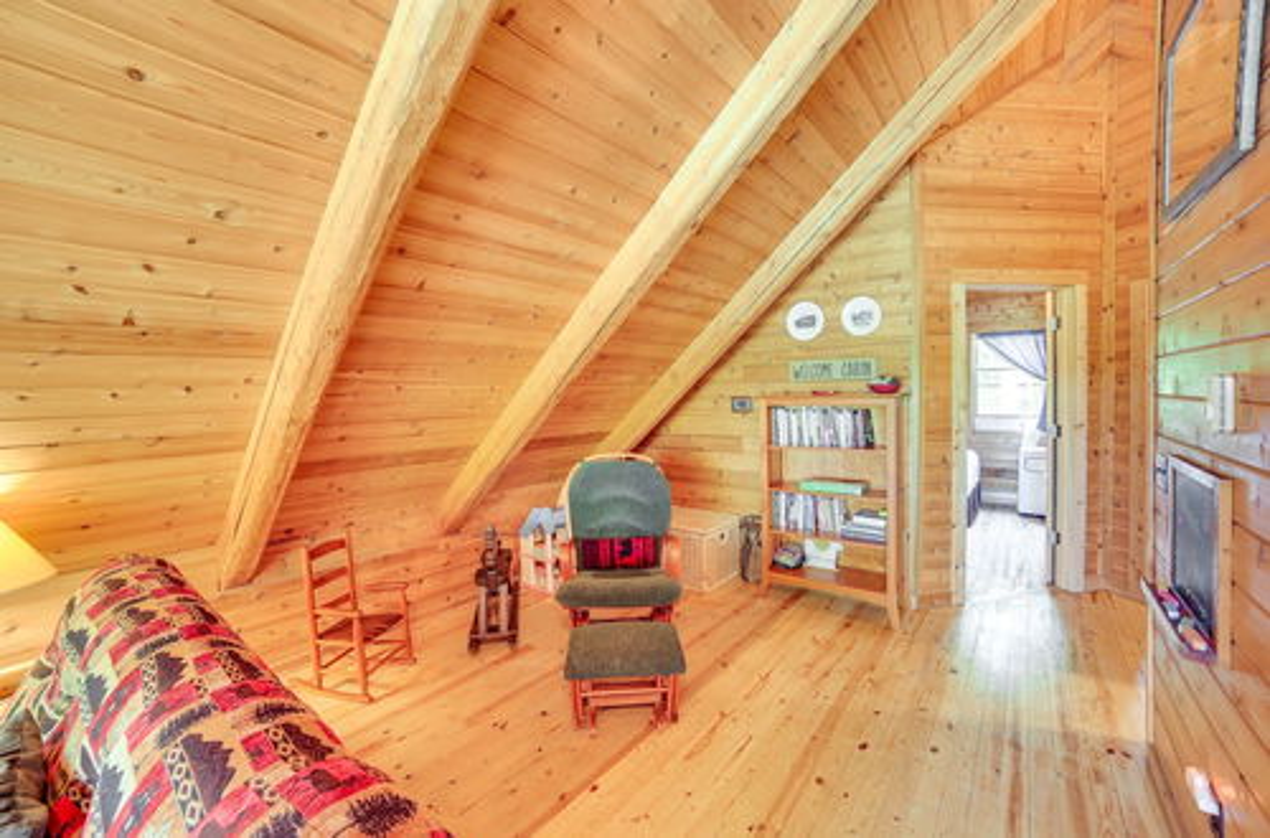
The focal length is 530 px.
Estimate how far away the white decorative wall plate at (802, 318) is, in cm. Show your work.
Edges: (804, 300), (804, 341)
Physical span ≈ 29.1 cm
Span in the image = 341 - 300 = 41 px
Depth = focal length × physical span / span in the image = 530 × 29.1 / 41 = 376.2 cm
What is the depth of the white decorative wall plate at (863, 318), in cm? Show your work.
Edges: (840, 316), (882, 316)
Physical span ≈ 27.8 cm
Span in the image = 882 - 840 = 42 px
Depth = focal length × physical span / span in the image = 530 × 27.8 / 42 = 350.8 cm
